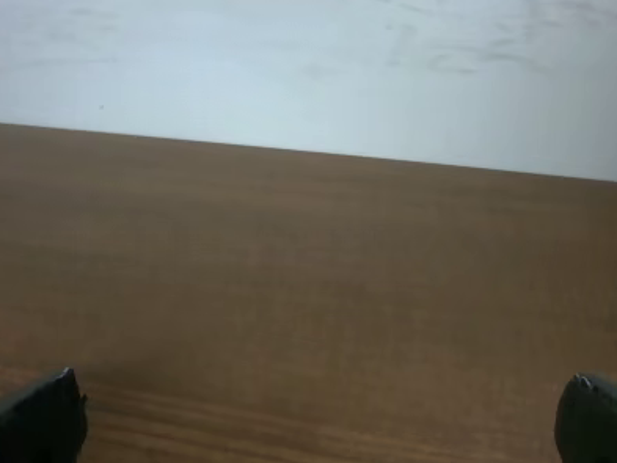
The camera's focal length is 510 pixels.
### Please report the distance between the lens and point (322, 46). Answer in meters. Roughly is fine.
That's 0.57 meters.

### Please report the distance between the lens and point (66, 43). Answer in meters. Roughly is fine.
That's 0.61 meters.

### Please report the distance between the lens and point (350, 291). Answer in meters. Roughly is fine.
That's 0.40 meters.

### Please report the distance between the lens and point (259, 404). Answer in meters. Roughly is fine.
That's 0.31 meters.

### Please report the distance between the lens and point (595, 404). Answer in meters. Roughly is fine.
That's 0.08 meters.

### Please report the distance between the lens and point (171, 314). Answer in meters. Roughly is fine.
That's 0.37 meters.

